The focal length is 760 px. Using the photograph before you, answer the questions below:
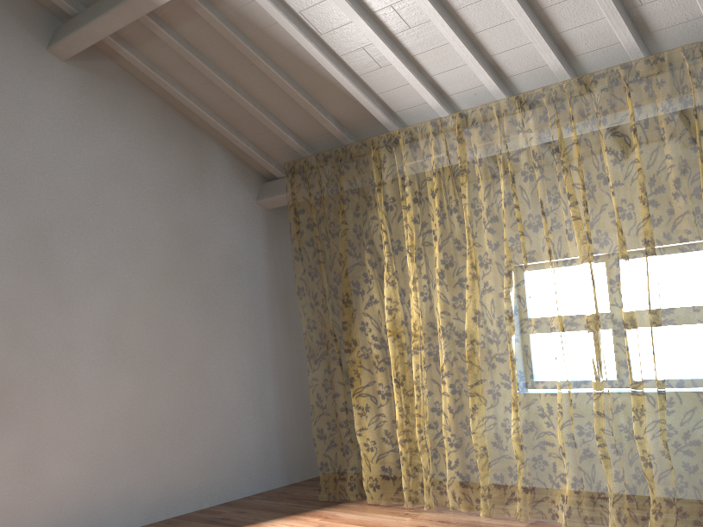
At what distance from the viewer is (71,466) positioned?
4865 mm

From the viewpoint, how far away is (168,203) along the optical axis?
5713 millimetres

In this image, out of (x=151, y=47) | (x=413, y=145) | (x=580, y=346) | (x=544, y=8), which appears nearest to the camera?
(x=544, y=8)

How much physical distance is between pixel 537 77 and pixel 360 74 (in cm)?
113

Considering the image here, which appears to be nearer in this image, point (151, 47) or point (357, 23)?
point (357, 23)

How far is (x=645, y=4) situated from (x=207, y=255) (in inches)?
138

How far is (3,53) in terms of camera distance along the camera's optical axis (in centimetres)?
488

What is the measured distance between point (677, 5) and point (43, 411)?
4.34m

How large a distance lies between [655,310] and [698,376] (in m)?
6.76

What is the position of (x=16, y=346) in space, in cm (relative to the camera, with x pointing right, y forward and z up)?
(-207, 470, -51)

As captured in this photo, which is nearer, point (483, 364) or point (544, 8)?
point (544, 8)

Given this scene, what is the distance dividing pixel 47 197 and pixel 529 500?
31.6ft

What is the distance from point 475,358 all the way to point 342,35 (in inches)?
660

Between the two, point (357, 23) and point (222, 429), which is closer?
point (357, 23)

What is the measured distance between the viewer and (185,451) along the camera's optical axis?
5.55 meters

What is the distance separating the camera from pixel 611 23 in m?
4.13

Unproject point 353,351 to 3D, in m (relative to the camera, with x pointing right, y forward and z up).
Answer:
(0.05, 24.29, -2.81)

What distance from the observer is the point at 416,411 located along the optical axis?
21.0 metres

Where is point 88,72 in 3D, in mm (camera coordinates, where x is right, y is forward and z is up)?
(-1826, 5332, 1321)

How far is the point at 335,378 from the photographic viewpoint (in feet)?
52.9

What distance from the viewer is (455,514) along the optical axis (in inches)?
192

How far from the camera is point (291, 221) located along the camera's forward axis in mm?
16830

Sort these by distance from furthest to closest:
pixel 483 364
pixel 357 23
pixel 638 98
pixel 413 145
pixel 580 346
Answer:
pixel 413 145 > pixel 483 364 > pixel 580 346 > pixel 638 98 > pixel 357 23
